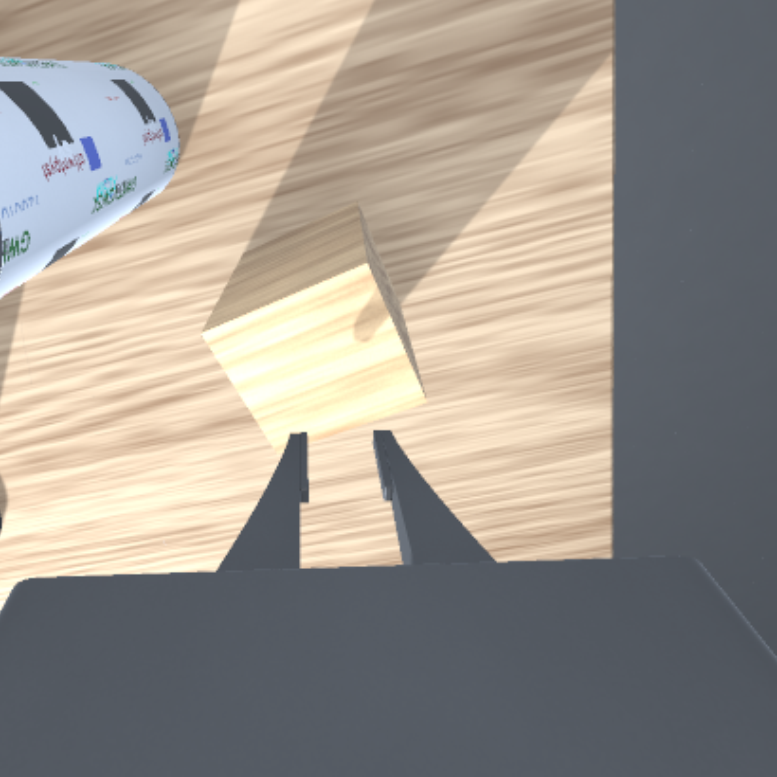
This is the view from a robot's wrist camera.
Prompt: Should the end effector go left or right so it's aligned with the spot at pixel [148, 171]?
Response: left

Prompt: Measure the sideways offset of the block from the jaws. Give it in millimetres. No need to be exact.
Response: left by 7

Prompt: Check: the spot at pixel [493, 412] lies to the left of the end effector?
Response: nope

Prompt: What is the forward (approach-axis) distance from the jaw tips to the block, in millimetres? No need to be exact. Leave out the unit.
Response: 16

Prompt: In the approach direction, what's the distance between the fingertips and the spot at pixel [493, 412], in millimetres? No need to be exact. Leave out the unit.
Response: 90

